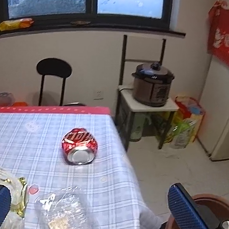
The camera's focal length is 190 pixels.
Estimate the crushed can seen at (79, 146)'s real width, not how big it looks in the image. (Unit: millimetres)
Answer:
100
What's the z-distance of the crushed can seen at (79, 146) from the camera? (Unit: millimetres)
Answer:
524
